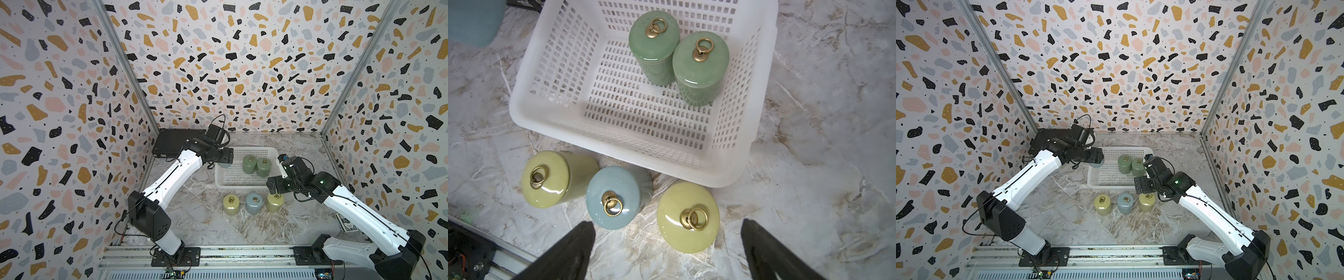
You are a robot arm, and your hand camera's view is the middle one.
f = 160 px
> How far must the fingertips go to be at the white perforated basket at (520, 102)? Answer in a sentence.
Distance is 0.284 m.
